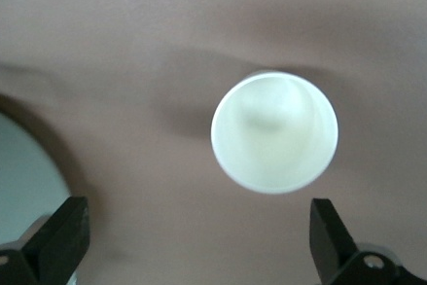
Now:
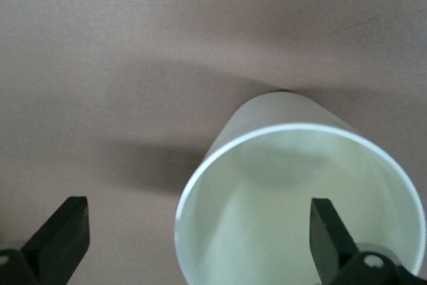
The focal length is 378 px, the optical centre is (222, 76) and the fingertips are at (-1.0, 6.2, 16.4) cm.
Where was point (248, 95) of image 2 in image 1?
[248, 72]
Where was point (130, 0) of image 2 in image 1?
[176, 11]
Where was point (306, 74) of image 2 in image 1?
[284, 59]
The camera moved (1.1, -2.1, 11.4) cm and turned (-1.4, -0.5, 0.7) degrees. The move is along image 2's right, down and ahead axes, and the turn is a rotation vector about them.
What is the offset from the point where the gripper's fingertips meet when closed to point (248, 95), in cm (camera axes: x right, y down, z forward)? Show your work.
Match in image 1: (248, 72)
Lens distortion: small
Corrected for the turn = (248, 72) rotated by (1.4, 0.5, -0.7) degrees = (251, 62)
Shift in y = 62 - 95 = -33 px
Pixels from centre = 62 - 76 = -14 px
Depth = (focal length × move down - pixels from centre × move ahead) / shift = (378 × (-2.1) - (-14) × 11.4) / (-33) = (-793.8 - (-159.6)) / (-33) = -634.2 / (-33) = 19.2 cm
Right of the camera = (x - centre x) × depth / focal length = (248 - 222) × 19.2 / 378 = 1.3 cm
Down from the camera = (y - centre y) × depth / focal length = (95 - 76) × 19.2 / 378 = 1.0 cm
From the fingertips = (right, down, depth) - fingertips = (1.3, 1.0, 19.2) - (-1.0, 6.2, 16.4) = (2.3, -5.2, 2.8) cm
Would closing now pinch that exact spot? no
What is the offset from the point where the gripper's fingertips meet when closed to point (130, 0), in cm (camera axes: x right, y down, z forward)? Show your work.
Match in image 1: (176, 11)
Lens distortion: small
Corrected for the turn = (176, 11) rotated by (1.4, 0.5, -0.7) degrees = (178, 2)
Shift in x = 178 - 130 = 48 px
Pixels from centre = 178 - 222 = -44 px
Depth = (focal length × move right - pixels from centre × move ahead) / shift = (378 × 1.1 - (-44) × 11.4) / 48 = (415.8 - (-501.6)) / 48 = 917.4 / 48 = 19.1 cm
Right of the camera = (x - centre x) × depth / focal length = (130 - 222) × 19.1 / 378 = -4.6 cm
Down from the camera = (y - centre y) × depth / focal length = (0 - 76) × 19.1 / 378 = -3.8 cm
From the fingertips = (right, down, depth) - fingertips = (-4.6, -3.8, 19.1) - (-1.0, 6.2, 16.4) = (-3.6, -10.0, 2.7) cm
Would closing now pinch that exact spot? no
